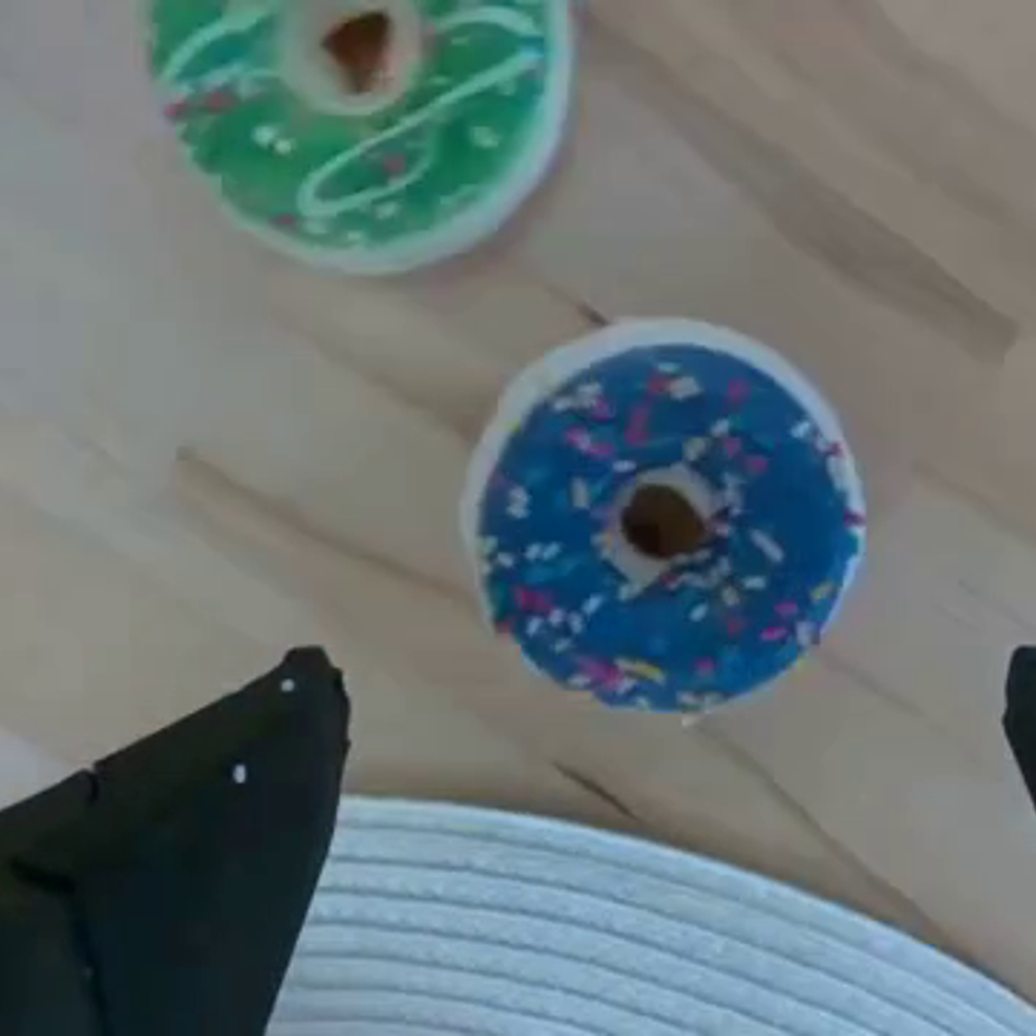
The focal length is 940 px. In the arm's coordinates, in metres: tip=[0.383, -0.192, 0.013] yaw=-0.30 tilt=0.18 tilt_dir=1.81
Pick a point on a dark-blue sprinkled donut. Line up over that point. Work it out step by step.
Dark-blue sprinkled donut: at (660, 533)
Going straight down, the gripper lands at: (682, 672)
Error right in the image: about -0.003 m
Error up in the image: about 0.016 m
Image right, in the arm's axes = (cos(yaw), sin(yaw)) = (cos(-0.30), sin(-0.30)) = (0.955, -0.296)
Image up, in the arm's axes = (-sin(yaw), cos(yaw)) = (0.296, 0.955)
Move = error right * image right + error up * image up = -0.003 * (0.955, -0.296) + 0.016 * (0.296, 0.955) = (0.002, 0.016) m
New position = tip + move = (0.383, -0.192) + (0.002, 0.016) = (0.385, -0.176) m
Length of the move = sqrt(0.002^2 + 0.016^2) = 0.016 m
Lined up before the move (within 0.02 m)? 0.016 < 0.02, so yes
